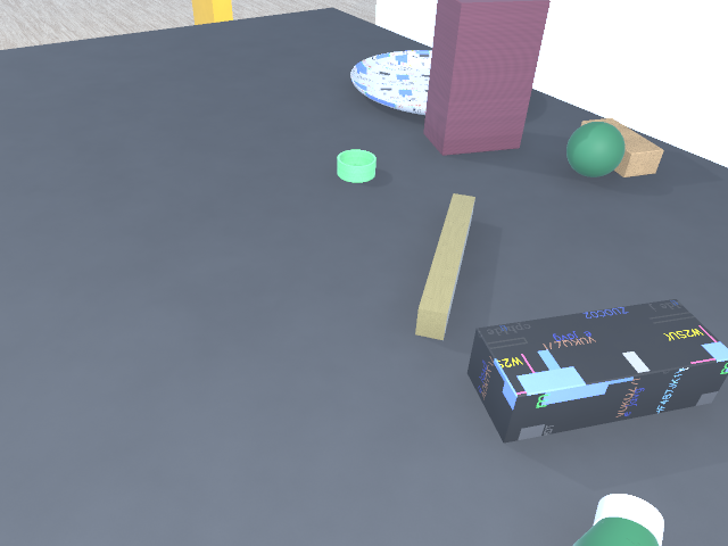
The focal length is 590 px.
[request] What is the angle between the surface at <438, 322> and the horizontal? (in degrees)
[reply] 89 degrees
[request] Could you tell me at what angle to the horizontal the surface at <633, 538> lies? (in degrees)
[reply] 24 degrees
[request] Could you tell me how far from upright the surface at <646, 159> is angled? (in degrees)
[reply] 0 degrees
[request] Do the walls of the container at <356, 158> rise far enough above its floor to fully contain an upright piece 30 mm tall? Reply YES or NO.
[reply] NO
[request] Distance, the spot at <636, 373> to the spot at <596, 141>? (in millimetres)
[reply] 319 mm
